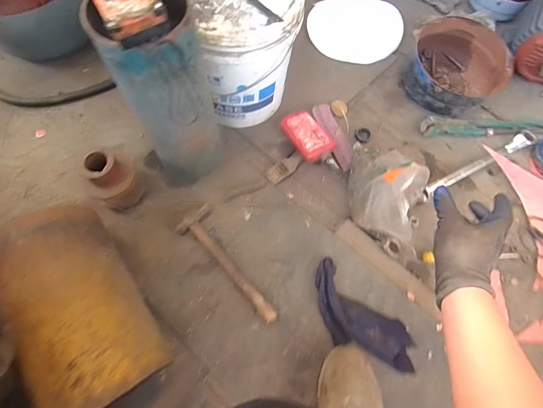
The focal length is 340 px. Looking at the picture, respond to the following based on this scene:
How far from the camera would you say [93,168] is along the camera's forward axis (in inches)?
26.53

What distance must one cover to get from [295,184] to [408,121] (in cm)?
36.6

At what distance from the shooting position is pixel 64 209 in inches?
24.81

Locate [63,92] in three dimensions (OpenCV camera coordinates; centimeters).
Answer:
(-58.1, -31.2, 91.4)

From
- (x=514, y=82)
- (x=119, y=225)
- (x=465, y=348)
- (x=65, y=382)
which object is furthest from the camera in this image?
(x=514, y=82)

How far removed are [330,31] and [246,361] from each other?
0.908 metres

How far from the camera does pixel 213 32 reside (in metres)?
0.585

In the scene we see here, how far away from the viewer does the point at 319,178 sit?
2.838 ft

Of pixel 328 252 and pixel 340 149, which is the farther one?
pixel 340 149

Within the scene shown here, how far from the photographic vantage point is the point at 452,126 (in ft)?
2.920

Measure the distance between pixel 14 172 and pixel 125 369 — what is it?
60.6 cm

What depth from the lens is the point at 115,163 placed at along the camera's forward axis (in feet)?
2.268

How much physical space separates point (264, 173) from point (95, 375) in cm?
52.9

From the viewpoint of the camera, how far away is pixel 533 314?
77.4 cm

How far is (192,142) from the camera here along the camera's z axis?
0.693 metres

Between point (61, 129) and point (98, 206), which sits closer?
point (98, 206)

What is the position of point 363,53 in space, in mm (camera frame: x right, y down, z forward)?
(270, -442, 970)

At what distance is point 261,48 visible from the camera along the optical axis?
0.617 m

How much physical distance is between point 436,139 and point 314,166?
1.106 feet

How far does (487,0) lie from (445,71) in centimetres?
29.0

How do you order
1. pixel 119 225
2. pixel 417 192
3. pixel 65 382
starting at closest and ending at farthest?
pixel 65 382
pixel 417 192
pixel 119 225

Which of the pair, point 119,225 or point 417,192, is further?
point 119,225

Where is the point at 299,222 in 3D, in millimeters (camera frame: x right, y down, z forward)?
(66, 40, 805)
